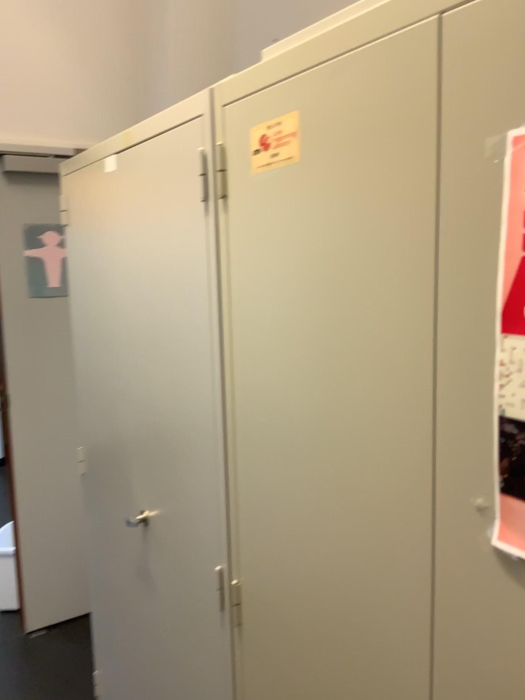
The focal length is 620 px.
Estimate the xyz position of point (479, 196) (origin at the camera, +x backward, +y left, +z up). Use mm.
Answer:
(-632, -220, 155)

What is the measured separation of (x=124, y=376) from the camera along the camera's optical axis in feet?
5.25

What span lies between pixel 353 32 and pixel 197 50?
192 cm

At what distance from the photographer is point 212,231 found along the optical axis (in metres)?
1.11

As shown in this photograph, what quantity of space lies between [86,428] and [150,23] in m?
1.68

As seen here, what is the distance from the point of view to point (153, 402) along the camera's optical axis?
1.43 metres

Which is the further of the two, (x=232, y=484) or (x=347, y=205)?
(x=232, y=484)

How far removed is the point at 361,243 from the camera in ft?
2.59

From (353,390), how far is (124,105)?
2.27 metres

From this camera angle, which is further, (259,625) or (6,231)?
(6,231)

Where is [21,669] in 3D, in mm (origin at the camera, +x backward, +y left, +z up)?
(-2462, 948, -1258)

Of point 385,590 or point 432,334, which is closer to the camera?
point 432,334

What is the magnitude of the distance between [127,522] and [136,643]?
0.35 meters

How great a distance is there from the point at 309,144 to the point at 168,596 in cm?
111

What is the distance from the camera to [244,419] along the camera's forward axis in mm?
1087

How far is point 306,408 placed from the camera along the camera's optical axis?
0.93 metres

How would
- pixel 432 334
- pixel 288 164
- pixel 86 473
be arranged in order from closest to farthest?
pixel 432 334
pixel 288 164
pixel 86 473

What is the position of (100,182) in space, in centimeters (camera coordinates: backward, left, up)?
(-161, 42, 43)

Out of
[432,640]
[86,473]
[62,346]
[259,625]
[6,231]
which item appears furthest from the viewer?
[62,346]

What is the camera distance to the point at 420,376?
731 mm

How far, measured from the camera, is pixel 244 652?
46.8 inches

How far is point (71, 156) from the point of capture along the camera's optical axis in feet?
8.23

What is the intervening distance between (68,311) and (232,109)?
50.0 inches
